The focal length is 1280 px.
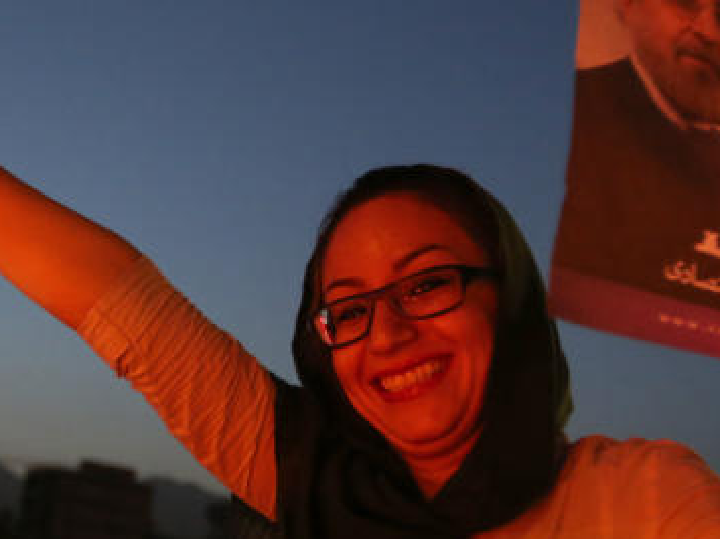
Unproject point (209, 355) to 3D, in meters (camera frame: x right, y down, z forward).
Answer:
(-0.28, 0.16, 2.40)

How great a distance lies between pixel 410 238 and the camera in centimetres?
231

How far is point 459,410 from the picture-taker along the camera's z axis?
7.20 ft

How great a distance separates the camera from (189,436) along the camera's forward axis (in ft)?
8.04

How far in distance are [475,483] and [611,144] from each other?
2.08 ft

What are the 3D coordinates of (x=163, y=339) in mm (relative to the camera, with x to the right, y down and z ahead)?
(-362, 129, 2357)

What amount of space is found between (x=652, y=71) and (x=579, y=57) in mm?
122

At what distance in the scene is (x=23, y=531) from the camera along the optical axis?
7952cm

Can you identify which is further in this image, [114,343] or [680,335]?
[114,343]

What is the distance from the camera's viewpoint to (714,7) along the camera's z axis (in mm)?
1960

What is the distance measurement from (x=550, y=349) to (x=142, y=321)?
0.75 meters

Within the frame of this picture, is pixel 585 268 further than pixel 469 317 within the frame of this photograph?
No

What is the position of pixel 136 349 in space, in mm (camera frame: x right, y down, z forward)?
(-409, 147, 2347)

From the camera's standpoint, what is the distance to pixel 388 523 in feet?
7.33

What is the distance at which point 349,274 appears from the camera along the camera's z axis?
91.5 inches

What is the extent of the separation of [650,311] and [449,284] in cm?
49

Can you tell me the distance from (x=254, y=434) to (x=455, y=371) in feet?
1.60

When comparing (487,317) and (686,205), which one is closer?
(686,205)

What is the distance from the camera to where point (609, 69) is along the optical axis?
1.91m

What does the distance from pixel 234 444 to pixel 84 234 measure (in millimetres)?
499

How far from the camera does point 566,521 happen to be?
2.14m
